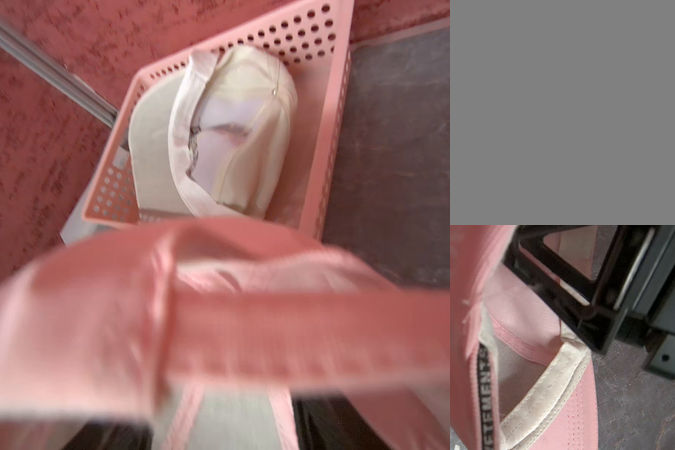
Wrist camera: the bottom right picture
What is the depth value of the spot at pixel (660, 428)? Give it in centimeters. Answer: 51.5 centimeters.
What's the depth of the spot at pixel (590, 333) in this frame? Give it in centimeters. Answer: 11.7 centimeters.
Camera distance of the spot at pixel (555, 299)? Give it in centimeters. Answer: 12.1 centimeters.
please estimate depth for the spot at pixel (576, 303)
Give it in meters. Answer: 0.121 meters.
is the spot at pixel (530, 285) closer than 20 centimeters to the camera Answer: Yes.
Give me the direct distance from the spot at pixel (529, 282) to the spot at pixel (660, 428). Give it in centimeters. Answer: 48.4 centimeters.
